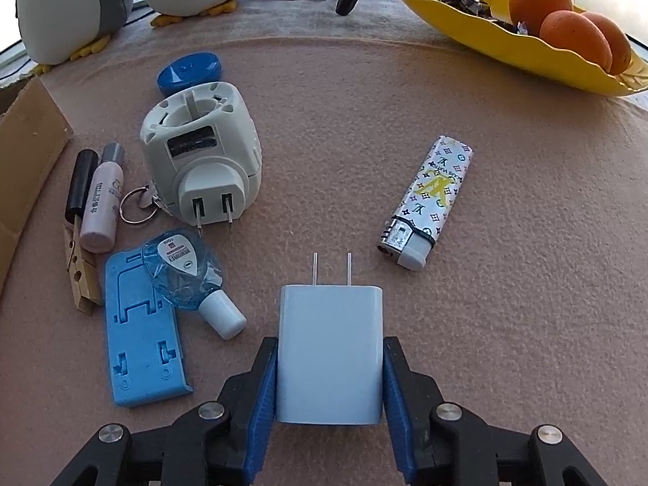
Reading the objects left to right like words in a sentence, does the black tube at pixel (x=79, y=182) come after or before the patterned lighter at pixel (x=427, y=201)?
Before

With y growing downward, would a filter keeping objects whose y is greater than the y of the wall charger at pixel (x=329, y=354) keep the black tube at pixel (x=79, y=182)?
No

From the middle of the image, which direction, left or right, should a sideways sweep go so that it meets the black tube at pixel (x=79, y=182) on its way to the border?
Left

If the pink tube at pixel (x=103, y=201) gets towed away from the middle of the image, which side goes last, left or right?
Right

